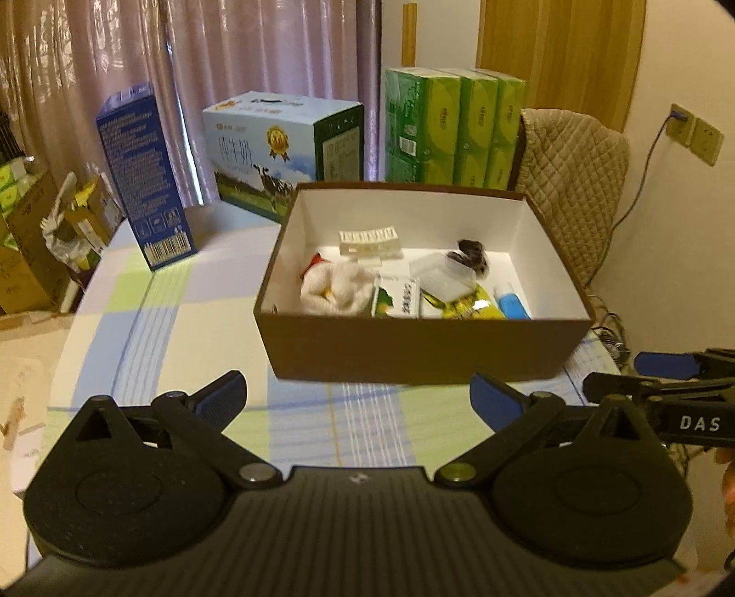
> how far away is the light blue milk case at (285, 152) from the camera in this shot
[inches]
18.5
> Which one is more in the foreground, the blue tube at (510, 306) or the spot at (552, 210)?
blue tube at (510, 306)
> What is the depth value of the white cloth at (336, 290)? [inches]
14.8
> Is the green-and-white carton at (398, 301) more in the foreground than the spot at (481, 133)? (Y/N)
Y
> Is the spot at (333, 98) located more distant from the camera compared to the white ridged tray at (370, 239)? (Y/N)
Y
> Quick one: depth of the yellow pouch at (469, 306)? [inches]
17.0
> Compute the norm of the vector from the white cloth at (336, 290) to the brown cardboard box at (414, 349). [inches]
4.4
